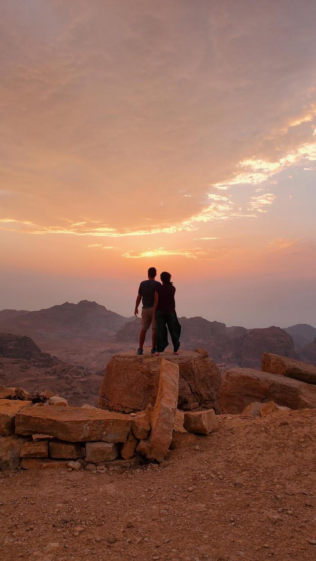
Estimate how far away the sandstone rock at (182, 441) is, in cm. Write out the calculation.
Edge pixels: (172, 440), (196, 440)
Physical size ≈ 32.3 cm
Size in the image = 196 − 172 = 24 px
Focal length ≈ 320 px
Depth = focal length × physical size / size in the image = 320 × 32.3 / 24 = 430.7 cm
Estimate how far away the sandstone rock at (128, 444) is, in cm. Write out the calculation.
Edge pixels: (131, 432), (123, 459)
Physical size ≈ 35.7 cm
Size in the image = √((131 − 123)² + (459 − 432)²) = 28 px
Depth = focal length × physical size / size in the image = 320 × 35.7 / 28 = 408.0 cm
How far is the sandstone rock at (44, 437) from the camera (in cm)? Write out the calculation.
Edge pixels: (32, 437), (53, 437)
Physical size ≈ 26.8 cm
Size in the image = 53 − 32 = 21 px
Depth = focal length × physical size / size in the image = 320 × 26.8 / 21 = 408.4 cm
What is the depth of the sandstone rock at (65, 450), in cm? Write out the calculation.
Edge pixels: (48, 449), (81, 451)
Physical size ≈ 40.5 cm
Size in the image = √((81 − 48)² + (451 − 449)²) = 33 px
Depth = focal length × physical size / size in the image = 320 × 40.5 / 33 = 392.7 cm
